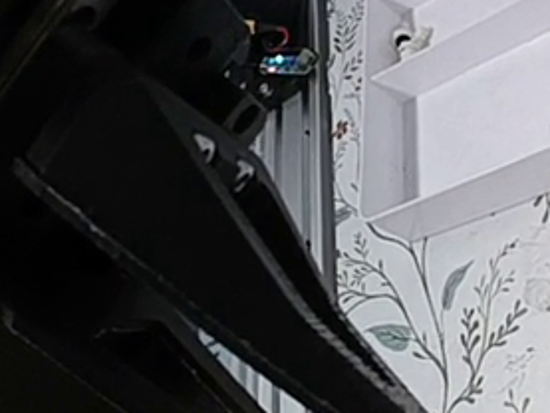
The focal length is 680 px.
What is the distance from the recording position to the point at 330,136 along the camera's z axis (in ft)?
1.559

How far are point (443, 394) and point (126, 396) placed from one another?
0.820 ft

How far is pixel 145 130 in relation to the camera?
9.5cm

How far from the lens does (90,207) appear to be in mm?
95

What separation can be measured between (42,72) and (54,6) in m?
0.014

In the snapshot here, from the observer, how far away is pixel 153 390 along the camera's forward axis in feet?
0.345

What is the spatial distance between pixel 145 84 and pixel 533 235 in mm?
263

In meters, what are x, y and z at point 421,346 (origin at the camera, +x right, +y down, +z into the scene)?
(0.076, 0.073, 0.342)

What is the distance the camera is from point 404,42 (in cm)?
43.2

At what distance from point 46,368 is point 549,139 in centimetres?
29.3

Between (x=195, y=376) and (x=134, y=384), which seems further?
(x=195, y=376)

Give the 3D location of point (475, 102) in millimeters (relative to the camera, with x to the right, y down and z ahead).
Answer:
(115, -60, 375)

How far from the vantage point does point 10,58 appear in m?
0.102

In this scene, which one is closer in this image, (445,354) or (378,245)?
(445,354)

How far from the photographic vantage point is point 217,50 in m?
0.136

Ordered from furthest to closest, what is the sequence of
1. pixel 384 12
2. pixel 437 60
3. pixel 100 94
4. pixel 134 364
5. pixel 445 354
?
pixel 384 12 → pixel 437 60 → pixel 445 354 → pixel 134 364 → pixel 100 94

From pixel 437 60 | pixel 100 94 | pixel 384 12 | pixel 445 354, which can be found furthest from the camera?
pixel 384 12

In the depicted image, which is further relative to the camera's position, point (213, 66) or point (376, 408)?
point (213, 66)

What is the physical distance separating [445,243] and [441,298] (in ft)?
0.105

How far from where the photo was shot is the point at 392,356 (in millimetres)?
354

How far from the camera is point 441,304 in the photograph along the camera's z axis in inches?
13.45

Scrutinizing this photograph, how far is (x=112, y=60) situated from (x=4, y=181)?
2.4 centimetres

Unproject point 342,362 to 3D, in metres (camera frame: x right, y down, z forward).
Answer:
(0.010, 0.023, 0.098)
